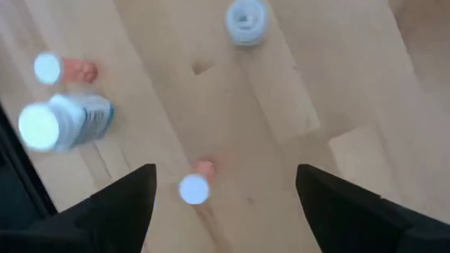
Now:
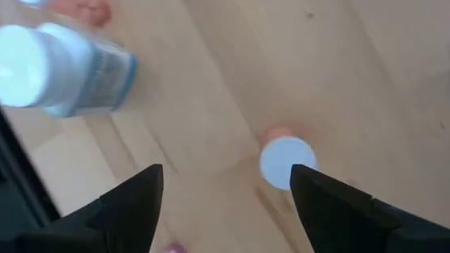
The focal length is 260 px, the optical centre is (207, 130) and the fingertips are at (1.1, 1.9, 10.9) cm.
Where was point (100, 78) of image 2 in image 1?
[89, 126]
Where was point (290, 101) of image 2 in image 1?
[212, 143]
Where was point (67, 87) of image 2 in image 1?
[70, 136]
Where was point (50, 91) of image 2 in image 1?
[59, 139]
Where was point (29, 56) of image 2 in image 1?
[47, 123]
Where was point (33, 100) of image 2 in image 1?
[49, 147]
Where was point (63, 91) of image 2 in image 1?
[67, 139]
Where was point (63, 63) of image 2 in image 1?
[67, 123]
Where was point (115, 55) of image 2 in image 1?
[99, 110]
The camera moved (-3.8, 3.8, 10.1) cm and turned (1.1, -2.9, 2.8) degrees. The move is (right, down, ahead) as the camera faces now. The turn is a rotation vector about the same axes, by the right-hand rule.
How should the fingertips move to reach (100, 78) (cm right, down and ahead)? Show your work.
Same point in image 1: (89, 126)
Lens distortion: small
With the camera's turn undone = (89, 126) rotated by (-1.1, 2.9, -2.8) degrees = (105, 136)
Parallax in y = 136 - 78 = 58 px
Pixels from centre = 136 - 130 = 6 px
Depth = (focal length × move down - pixels from centre × move ahead) / parallax = (260 × 3.8 - 6 × 10.1) / 58 = (988 - 60.6) / 58 = 927.4 / 58 = 16.0 cm
Right of the camera = (x - centre x) × depth / focal length = (100 - 207) × 16.0 / 260 = -6.6 cm
Down from the camera = (y - centre y) × depth / focal length = (78 - 130) × 16.0 / 260 = -3.2 cm
Offset = (right, down, depth) - fingertips = (-6.6, -3.2, 16.0) - (1.1, 1.9, 10.9) = (-7.7, -5.1, 5.1) cm
Would closing now pinch that exact spot? no
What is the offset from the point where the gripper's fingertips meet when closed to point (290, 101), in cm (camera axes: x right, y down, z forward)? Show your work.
Same point in image 1: (212, 143)
Lens distortion: small
With the camera's turn undone = (212, 143) rotated by (-1.1, 2.9, -2.8) degrees = (226, 147)
Parallax in x = 226 - 290 = -64 px
Pixels from centre = 226 - 207 = 19 px
Depth = (focal length × move right - pixels from centre × move ahead) / parallax = (260 × (-3.8) - 19 × 10.1) / (-64) = (-988 - 191.9) / (-64) = -1179.9 / (-64) = 18.4 cm
Right of the camera = (x - centre x) × depth / focal length = (290 - 207) × 18.4 / 260 = 5.9 cm
Down from the camera = (y - centre y) × depth / focal length = (101 - 130) × 18.4 / 260 = -2.1 cm
Offset = (right, down, depth) - fingertips = (5.9, -2.1, 18.4) - (1.1, 1.9, 10.9) = (4.8, -4.0, 7.5) cm
Would closing now pinch that exact spot? no
